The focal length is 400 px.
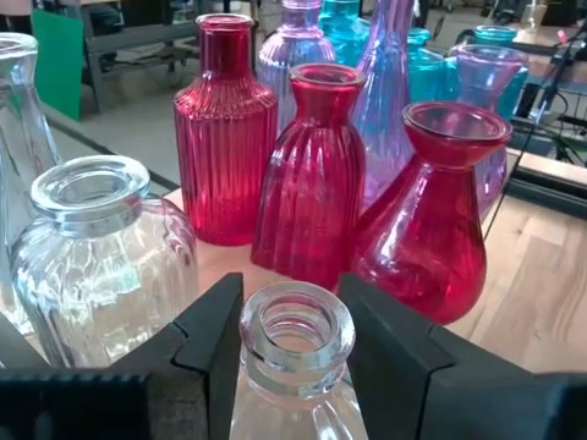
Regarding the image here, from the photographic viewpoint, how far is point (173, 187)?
2.191 m

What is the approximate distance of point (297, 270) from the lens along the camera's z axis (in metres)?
0.224

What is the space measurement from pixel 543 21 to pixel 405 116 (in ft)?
7.197

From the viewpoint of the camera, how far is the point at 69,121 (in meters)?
2.897

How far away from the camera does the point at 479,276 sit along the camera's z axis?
0.195 meters

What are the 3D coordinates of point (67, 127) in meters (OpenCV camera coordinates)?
(-1.668, -0.684, 2.791)

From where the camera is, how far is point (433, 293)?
0.625 ft

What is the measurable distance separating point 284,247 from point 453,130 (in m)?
0.102

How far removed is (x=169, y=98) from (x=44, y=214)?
11.831 feet

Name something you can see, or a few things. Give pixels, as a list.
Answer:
- small clear vase [289, 337]
- round clear vase [99, 256]

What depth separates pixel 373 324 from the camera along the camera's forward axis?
8.3 centimetres

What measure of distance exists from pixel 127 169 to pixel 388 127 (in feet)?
0.634

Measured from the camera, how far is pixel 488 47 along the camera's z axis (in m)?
0.245

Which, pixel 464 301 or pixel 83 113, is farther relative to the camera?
pixel 83 113

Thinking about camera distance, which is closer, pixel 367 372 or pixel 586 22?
pixel 367 372

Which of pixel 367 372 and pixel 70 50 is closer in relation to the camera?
pixel 367 372

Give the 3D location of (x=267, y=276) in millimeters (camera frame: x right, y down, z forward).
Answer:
(-16, 33, 227)

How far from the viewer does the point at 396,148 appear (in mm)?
278
